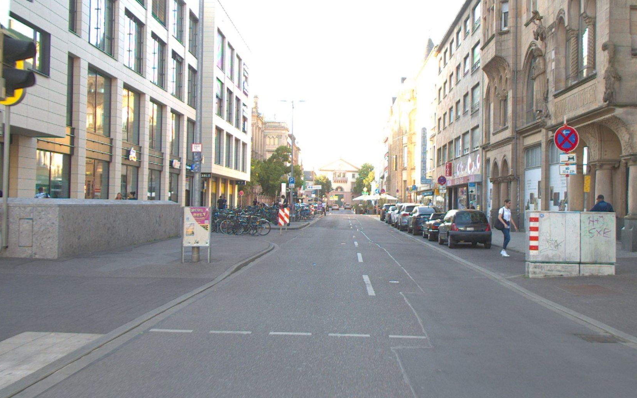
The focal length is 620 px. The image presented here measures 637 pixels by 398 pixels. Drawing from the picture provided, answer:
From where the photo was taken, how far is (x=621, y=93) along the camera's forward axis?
19227 mm

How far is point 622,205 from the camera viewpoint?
21.8 m

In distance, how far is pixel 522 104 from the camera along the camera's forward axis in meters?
33.4

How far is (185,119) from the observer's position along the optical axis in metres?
51.8

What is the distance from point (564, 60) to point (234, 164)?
46857 mm

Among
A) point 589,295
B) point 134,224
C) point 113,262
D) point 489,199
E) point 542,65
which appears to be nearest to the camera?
point 589,295

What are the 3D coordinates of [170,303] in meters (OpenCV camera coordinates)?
(-2.33, 1.57, 9.94)

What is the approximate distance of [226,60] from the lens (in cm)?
6216

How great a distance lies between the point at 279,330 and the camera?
8.05 m

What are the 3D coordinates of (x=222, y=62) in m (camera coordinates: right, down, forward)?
(-9.47, -12.85, 61.89)

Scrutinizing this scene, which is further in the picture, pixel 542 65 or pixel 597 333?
pixel 542 65

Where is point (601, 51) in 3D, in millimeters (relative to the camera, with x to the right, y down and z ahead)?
(9193, -4558, 19856)

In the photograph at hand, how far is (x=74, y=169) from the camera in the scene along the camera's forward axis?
104ft

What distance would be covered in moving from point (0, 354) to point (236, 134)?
62.6 meters

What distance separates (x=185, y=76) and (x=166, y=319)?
45.3 metres

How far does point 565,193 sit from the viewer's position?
27.2 metres

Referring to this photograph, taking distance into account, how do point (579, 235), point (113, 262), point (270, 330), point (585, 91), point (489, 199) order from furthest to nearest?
point (489, 199)
point (585, 91)
point (113, 262)
point (579, 235)
point (270, 330)

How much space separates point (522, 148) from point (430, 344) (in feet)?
92.3

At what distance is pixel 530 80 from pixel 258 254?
825 inches

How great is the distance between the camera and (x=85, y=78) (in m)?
32.2

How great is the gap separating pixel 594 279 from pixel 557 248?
1028 millimetres

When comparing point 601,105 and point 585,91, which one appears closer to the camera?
point 601,105

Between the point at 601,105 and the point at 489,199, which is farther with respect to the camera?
the point at 489,199
